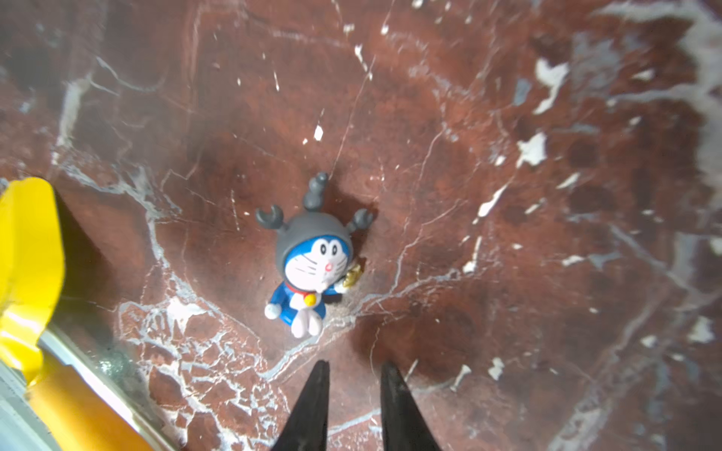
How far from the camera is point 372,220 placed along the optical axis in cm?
10.8

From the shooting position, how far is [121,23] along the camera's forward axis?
0.125 m

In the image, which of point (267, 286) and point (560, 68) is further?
point (267, 286)

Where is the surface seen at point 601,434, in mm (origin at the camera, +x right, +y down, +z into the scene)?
(96, 75, 98)

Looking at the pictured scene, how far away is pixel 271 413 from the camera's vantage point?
128 mm

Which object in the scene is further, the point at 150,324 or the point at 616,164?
the point at 150,324

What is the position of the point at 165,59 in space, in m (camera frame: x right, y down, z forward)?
(-0.089, -0.075, 0.122)

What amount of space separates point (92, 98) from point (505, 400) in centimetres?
23.9

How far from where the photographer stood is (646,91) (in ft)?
0.279

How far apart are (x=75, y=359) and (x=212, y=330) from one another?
0.319ft

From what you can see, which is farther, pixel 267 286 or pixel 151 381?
pixel 151 381

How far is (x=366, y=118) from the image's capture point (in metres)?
0.105

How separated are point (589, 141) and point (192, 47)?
16.8 centimetres

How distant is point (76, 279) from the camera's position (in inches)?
5.80

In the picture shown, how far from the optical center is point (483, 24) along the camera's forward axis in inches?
3.66

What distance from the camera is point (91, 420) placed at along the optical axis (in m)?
0.123

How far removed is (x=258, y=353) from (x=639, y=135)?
174mm
